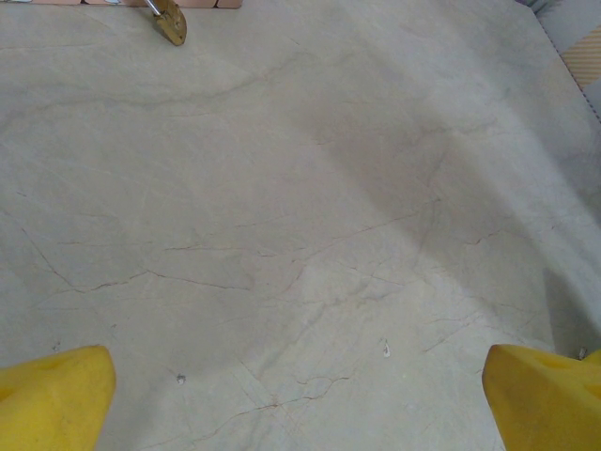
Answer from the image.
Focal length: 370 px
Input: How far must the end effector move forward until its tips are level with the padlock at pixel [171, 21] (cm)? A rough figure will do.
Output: Around 23 centimetres forward.
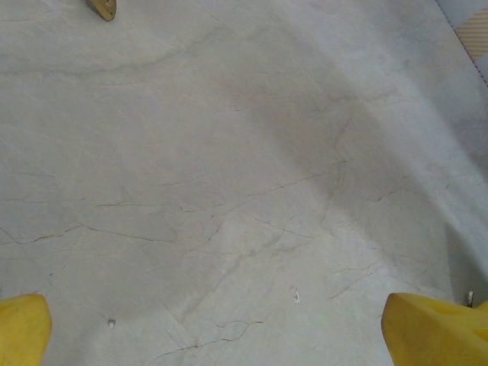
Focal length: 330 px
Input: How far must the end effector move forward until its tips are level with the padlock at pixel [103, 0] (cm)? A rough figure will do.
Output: Around 23 centimetres forward.
